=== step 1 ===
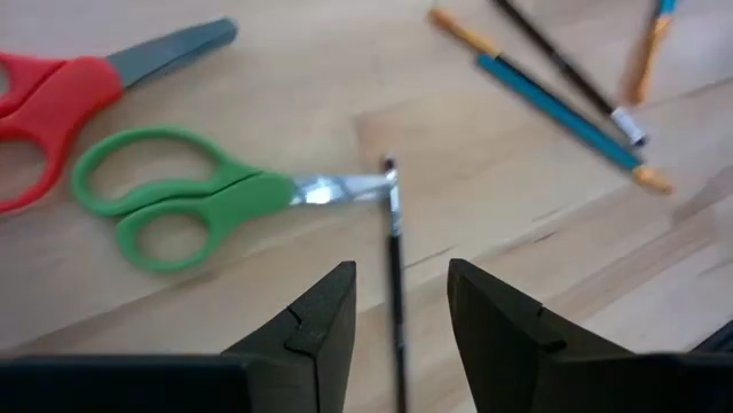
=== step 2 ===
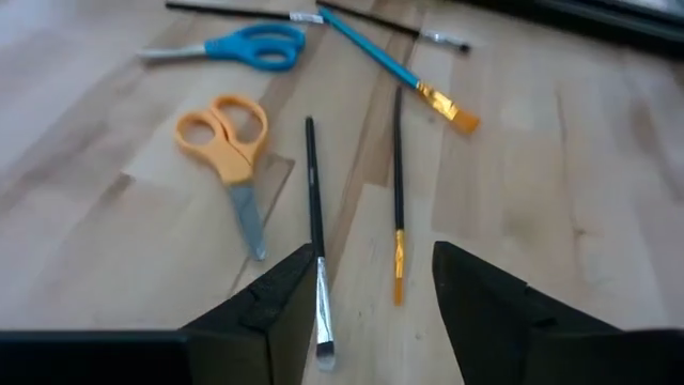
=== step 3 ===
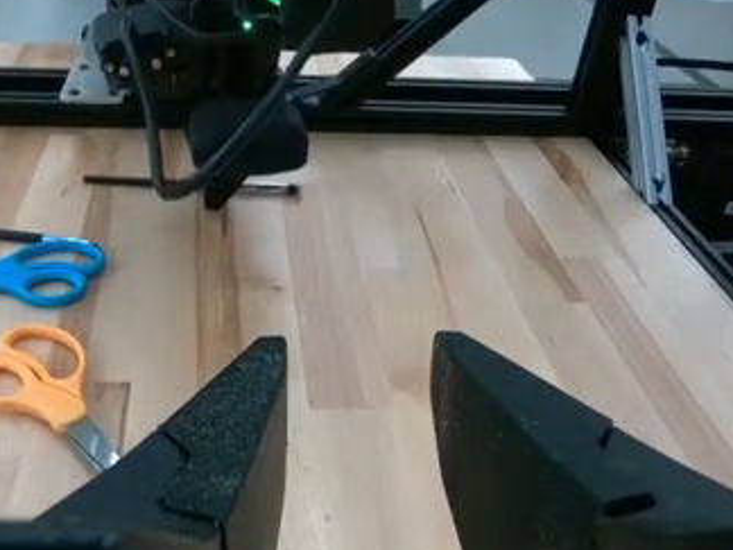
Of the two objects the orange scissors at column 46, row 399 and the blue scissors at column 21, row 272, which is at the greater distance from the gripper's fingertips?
The blue scissors
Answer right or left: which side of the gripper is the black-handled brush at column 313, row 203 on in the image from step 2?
Left
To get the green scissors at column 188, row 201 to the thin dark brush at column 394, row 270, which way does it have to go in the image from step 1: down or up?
Down
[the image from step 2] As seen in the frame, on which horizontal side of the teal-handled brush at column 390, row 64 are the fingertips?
Left
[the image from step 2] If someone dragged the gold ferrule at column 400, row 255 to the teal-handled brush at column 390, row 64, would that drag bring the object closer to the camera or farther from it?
Farther
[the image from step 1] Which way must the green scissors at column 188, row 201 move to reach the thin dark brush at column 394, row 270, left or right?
Right
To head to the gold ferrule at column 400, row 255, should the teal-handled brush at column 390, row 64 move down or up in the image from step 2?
Down
